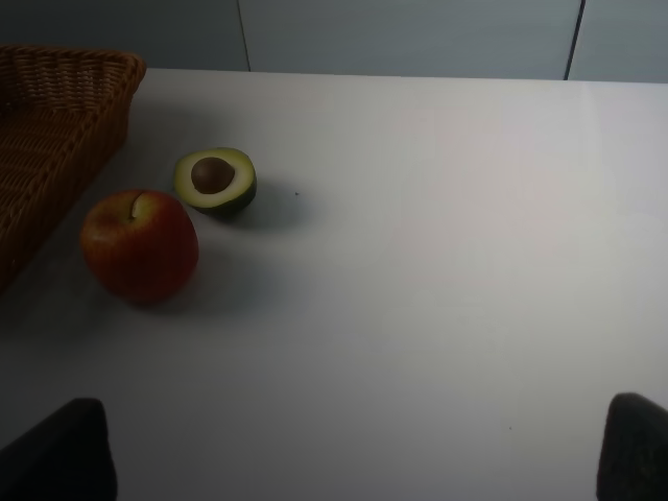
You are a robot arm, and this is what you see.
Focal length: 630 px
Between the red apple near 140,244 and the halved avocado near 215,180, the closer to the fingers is the red apple.
